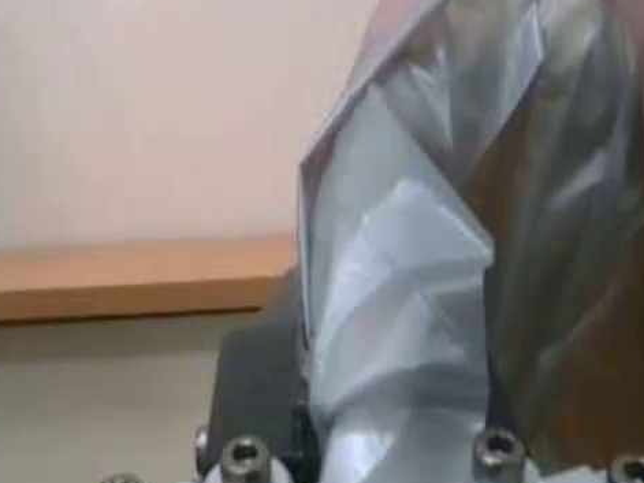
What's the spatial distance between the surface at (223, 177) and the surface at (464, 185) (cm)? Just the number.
55.7

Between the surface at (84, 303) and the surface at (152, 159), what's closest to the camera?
surface at (84, 303)

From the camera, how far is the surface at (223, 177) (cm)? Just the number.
67.0

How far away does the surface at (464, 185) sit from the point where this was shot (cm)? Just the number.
13.0

